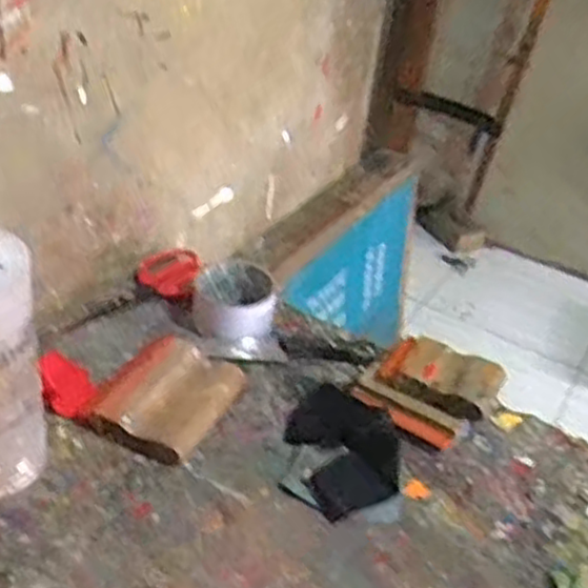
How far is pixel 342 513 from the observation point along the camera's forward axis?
0.63 m

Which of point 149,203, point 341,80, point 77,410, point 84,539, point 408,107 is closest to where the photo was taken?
point 84,539

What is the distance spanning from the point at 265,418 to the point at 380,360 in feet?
0.42

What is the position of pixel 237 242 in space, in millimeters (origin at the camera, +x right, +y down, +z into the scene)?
(-76, -69, 1053)

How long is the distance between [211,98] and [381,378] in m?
0.39

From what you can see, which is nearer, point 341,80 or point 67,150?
point 67,150

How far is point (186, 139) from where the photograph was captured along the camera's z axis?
0.88 meters

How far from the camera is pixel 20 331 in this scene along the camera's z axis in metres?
0.53

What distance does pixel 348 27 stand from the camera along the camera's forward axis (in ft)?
3.63

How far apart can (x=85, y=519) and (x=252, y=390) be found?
7.73 inches

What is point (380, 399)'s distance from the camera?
2.354 feet

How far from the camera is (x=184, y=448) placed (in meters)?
0.66

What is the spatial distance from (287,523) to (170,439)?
0.12 m

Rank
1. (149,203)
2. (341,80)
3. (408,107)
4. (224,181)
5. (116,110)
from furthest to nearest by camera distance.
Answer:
(408,107), (341,80), (224,181), (149,203), (116,110)

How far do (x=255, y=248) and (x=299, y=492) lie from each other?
0.51m

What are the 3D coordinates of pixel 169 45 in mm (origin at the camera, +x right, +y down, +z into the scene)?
(-125, -250, 792)

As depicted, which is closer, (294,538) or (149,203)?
(294,538)

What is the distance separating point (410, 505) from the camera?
0.64 m

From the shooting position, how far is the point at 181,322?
793 millimetres

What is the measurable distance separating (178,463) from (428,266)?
147.8 cm

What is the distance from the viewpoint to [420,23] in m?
1.93

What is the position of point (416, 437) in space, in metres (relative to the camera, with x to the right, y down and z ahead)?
(0.108, 0.126, 0.694)

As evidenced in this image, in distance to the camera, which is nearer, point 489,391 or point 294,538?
point 294,538
